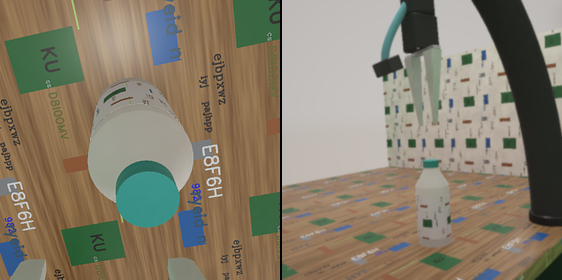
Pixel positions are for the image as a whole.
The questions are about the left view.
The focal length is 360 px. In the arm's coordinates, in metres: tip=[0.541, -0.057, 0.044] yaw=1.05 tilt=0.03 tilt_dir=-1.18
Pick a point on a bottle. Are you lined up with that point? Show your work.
Bottle: at (139, 152)
Spot straight below the gripper: (109, 145)
Gap right in the picture ~ 0.015 m
Gap up in the picture ~ 0.002 m
Picture right, in the arm's axes = (cos(yaw), sin(yaw)) = (cos(1.05), sin(1.05)) = (0.498, 0.867)
Picture up, in the arm's axes = (-sin(yaw), cos(yaw)) = (-0.867, 0.498)
Move = gap right * picture right + gap up * picture up = 0.015 * (0.498, 0.867) + 0.002 * (-0.867, 0.498) = (0.006, 0.014) m
New position = tip + move = (0.541, -0.057) + (0.006, 0.014) = (0.547, -0.043) m
Length of the move = sqrt(0.006**2 + 0.014**2) = 0.015 m
Lined up (within 0.02 m)? 0.015 < 0.02, so yes
